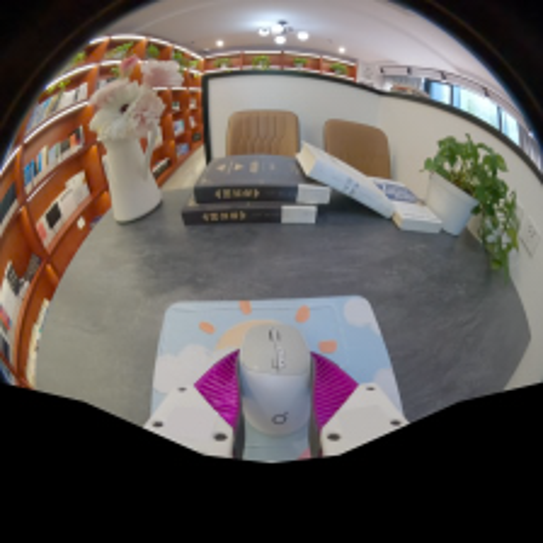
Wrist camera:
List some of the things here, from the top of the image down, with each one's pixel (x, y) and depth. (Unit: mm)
1. brown chair: [253, 132], 994 mm
2. brown chair: [362, 146], 854 mm
3. white book: [316, 163], 315 mm
4. black hardcover book: [233, 178], 342 mm
5. black hardcover book: [246, 212], 344 mm
6. light blue mouse pad: [345, 330], 221 mm

